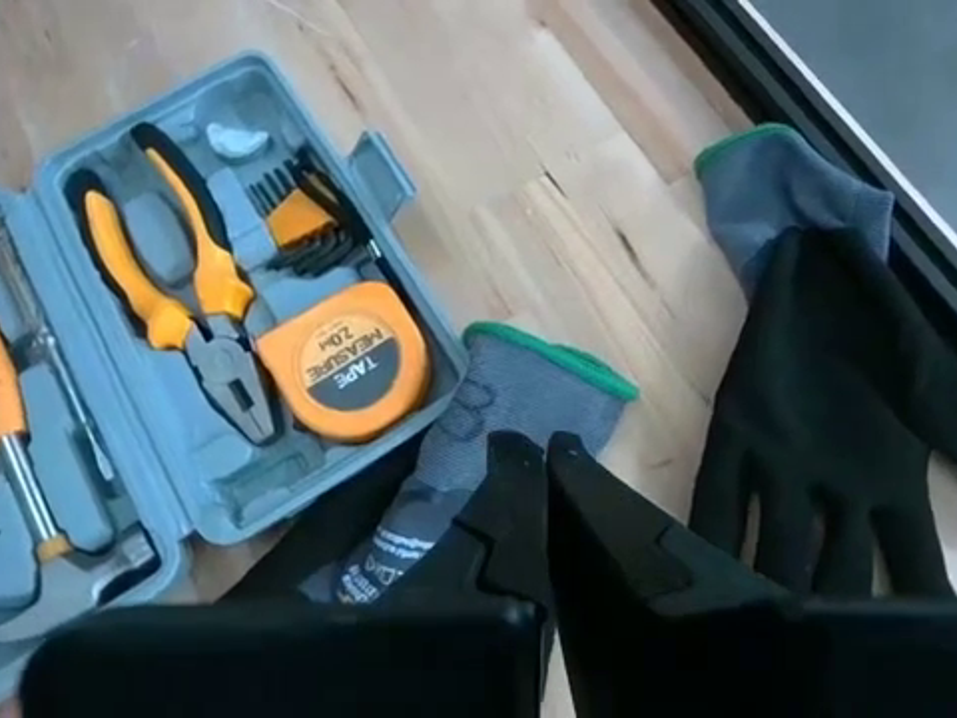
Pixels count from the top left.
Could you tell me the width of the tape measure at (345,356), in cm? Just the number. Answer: 6
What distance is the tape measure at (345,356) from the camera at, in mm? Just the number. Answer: 253
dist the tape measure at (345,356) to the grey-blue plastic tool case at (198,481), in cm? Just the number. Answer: 7
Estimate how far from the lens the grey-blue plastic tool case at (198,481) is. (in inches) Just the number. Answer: 10
